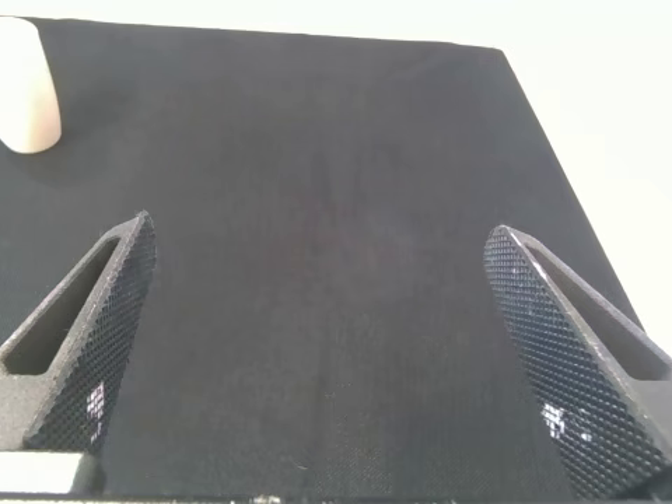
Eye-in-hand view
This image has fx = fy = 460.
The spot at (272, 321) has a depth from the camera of 0.334 m.
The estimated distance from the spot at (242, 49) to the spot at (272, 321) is 0.451 m.
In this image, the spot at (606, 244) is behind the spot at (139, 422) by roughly 0.167 m.
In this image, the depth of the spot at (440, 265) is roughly 0.394 m.
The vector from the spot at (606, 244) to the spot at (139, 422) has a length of 0.419 m.
